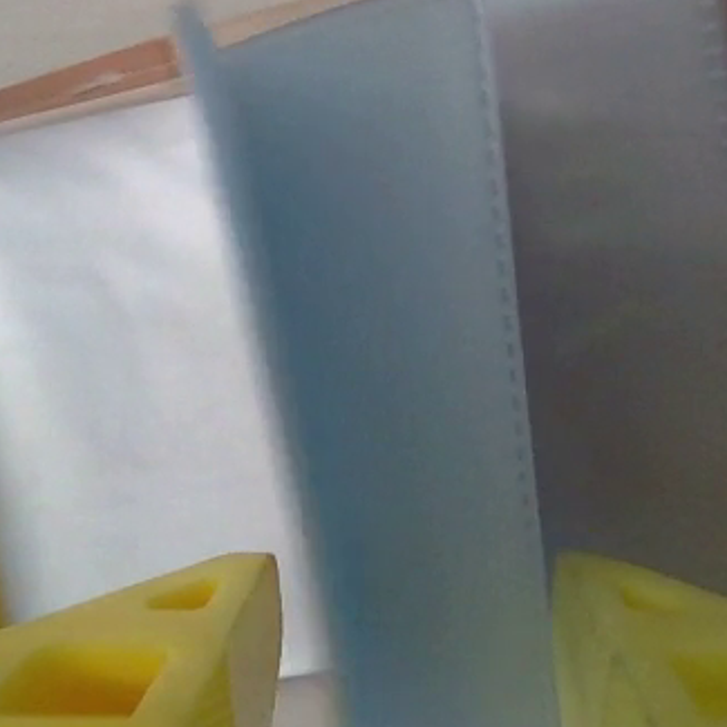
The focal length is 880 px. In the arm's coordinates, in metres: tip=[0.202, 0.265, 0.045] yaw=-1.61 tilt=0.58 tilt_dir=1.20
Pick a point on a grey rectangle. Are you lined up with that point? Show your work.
Grey rectangle: pixel (645, 307)
Going straight down, the gripper lands at: (531, 480)
Gap right in the image ≈ 0.013 m
Gap up in the image ≈ 0.028 m
Image right, in the arm's axes = (cos(yaw), sin(yaw)) = (cos(-1.61), sin(-1.61)) = (-0.039, -0.999)
Image up, in the arm's axes = (-sin(yaw), cos(yaw)) = (0.999, -0.039)
Move = gap right × image right + gap up × image up = 0.013 × (-0.039, -0.999) + 0.028 × (0.999, -0.039) = (0.027, -0.014) m
Goal = tip + move = (0.202, 0.265) + (0.027, -0.014) = (0.229, 0.251) m
Distance to move = √(0.027² + (-0.014)²) = 0.030 m
Lined up (within 0.02 m)? 0.030 ≥ 0.02, so no
